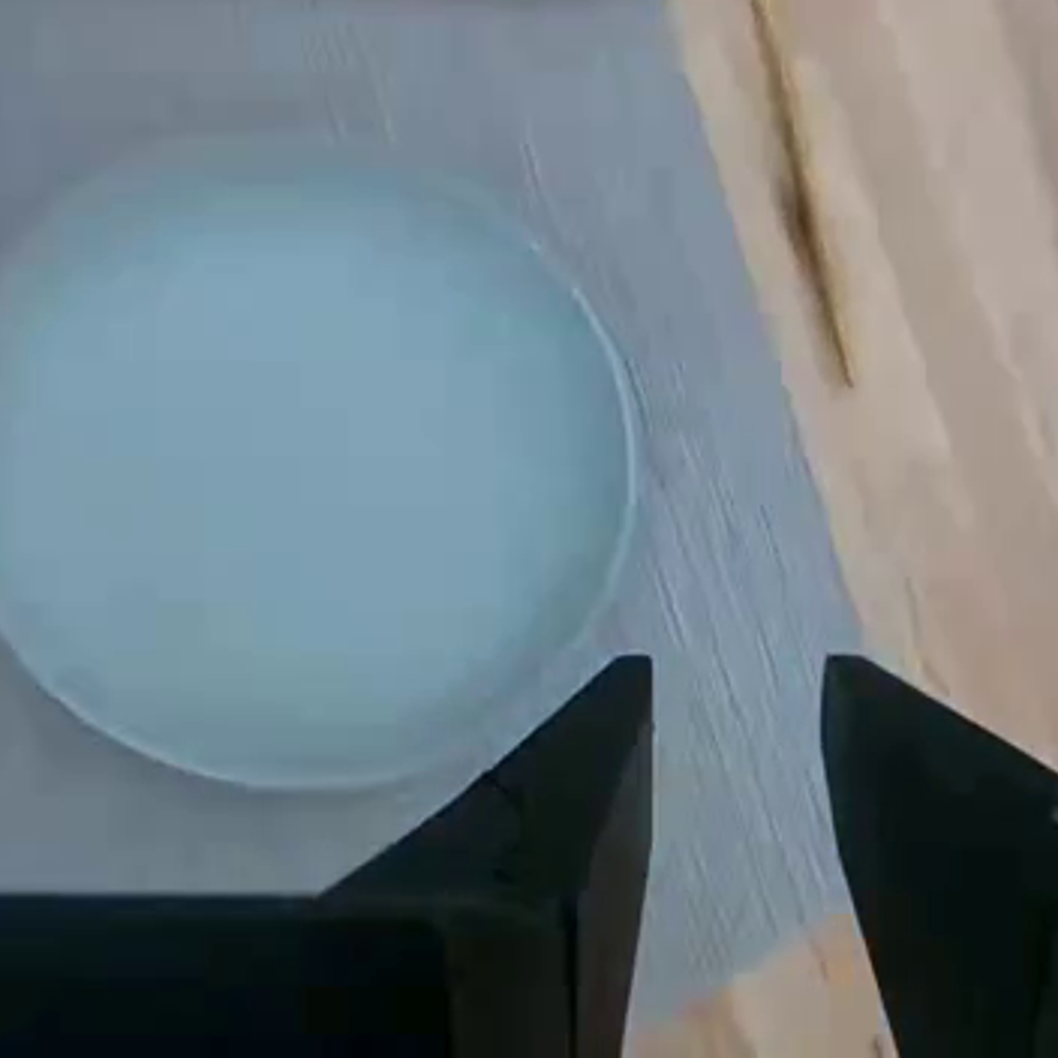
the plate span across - 19.6 centimetres
